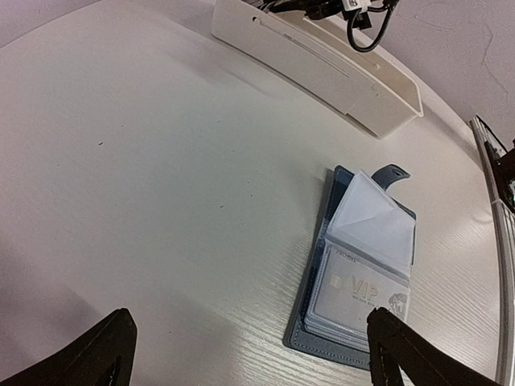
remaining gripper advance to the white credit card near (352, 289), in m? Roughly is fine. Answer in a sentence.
The approach depth from the fingertips to the white credit card near (352, 289) is about 0.07 metres.
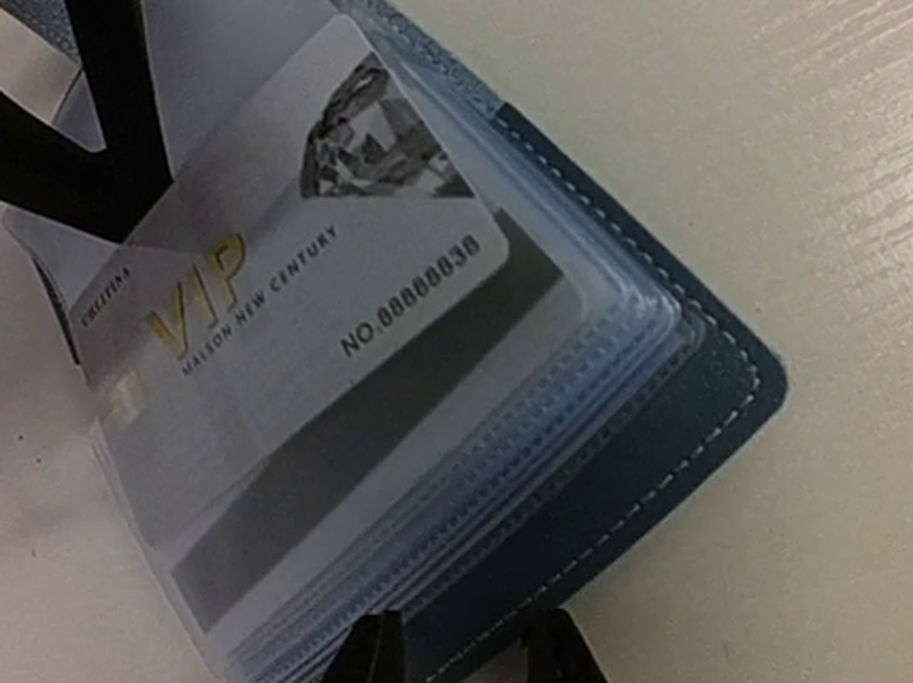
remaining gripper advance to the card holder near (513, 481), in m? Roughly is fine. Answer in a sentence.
The approach depth from the fingertips to the card holder near (513, 481) is about 0.01 metres.
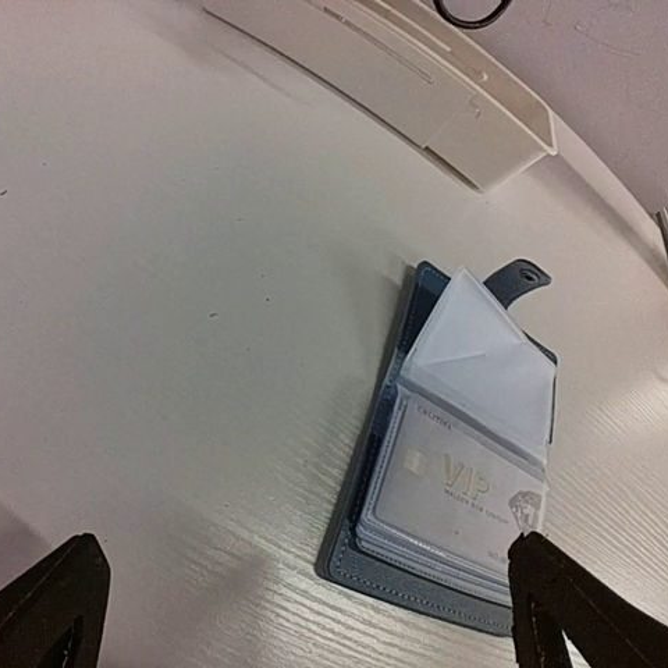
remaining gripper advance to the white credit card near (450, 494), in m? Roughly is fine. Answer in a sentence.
The approach depth from the fingertips to the white credit card near (450, 494) is about 0.07 metres.
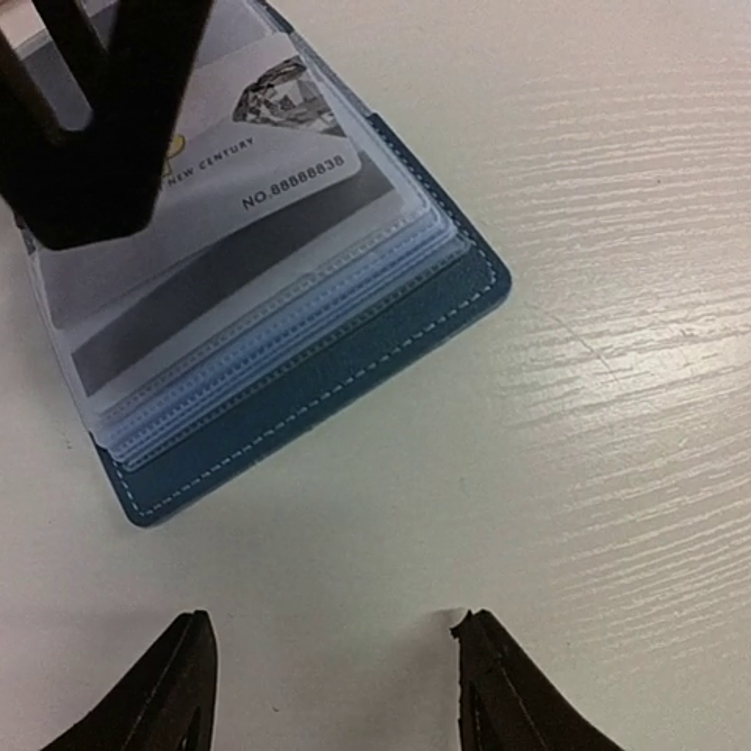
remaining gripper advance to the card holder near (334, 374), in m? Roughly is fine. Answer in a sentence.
The approach depth from the fingertips to the card holder near (334, 374) is about 0.04 metres.
